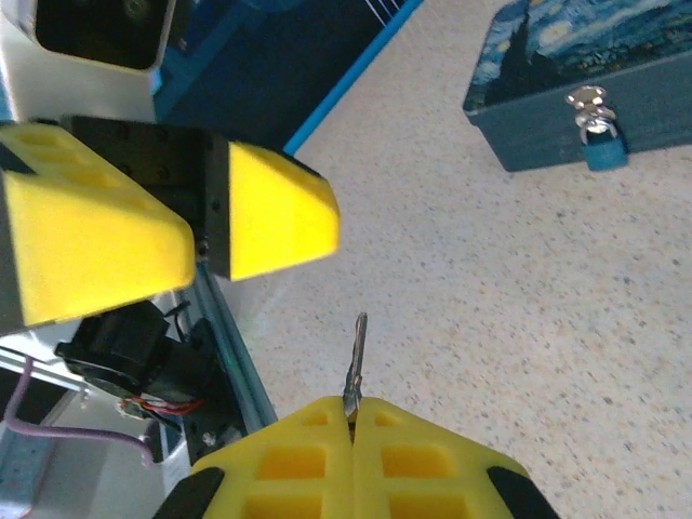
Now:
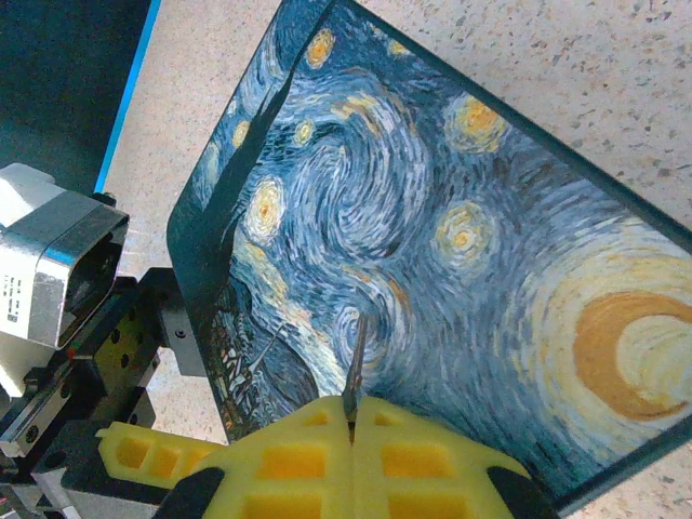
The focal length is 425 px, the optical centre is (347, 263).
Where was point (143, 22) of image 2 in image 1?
[326, 93]
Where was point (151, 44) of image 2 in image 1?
[337, 109]
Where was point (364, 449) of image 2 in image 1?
on the gripper
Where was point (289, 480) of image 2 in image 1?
on the gripper
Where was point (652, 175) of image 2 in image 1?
out of view
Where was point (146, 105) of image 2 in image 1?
[322, 148]
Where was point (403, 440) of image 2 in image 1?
on the gripper
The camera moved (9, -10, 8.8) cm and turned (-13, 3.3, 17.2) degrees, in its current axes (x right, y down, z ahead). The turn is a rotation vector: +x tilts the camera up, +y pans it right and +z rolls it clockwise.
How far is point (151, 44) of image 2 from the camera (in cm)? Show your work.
Match in image 1: (337, 109)
Lens distortion: small
Corrected for the turn = (337, 109) rotated by (13, -3.3, -17.2) degrees = (244, 3)
Parallax in x = 244 - 151 = 93 px
Pixels from centre = 244 - 347 = -103 px
Depth = (focal length · move right - pixels from centre · move ahead) / parallax = (425 · 9 - (-103) · 8.8) / 93 = (3825 - (-906.4)) / 93 = 4731.4 / 93 = 50.9 cm
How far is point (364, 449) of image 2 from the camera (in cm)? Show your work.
Match in image 1: it moves with the camera, so can't triangulate
Depth by eye ≈ 6.9 cm
